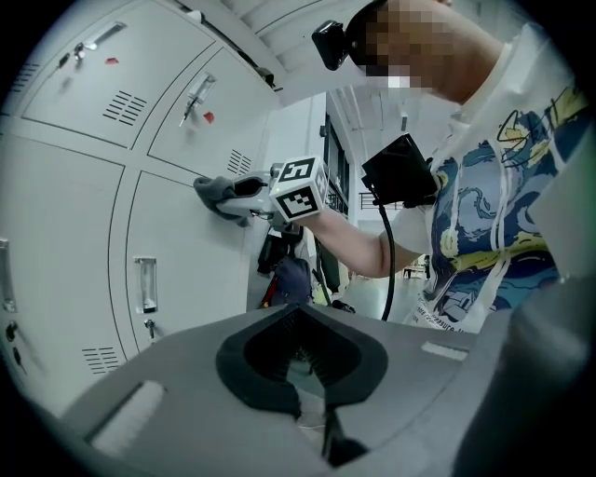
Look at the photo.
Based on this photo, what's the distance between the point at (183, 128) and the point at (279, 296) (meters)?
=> 0.77 metres
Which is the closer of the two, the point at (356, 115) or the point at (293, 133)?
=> the point at (293, 133)
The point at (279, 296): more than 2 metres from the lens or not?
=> no
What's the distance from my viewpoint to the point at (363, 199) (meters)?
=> 5.68 metres
